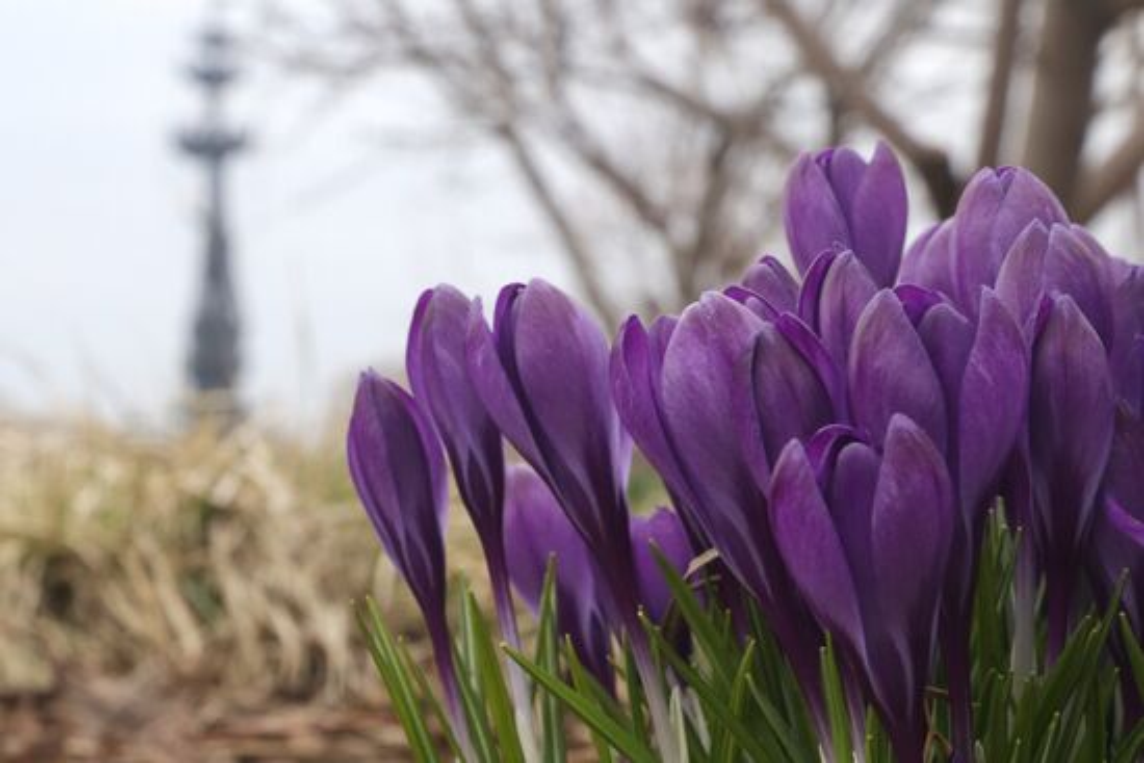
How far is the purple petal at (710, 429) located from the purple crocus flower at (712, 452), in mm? 4
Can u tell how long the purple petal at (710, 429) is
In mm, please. 48
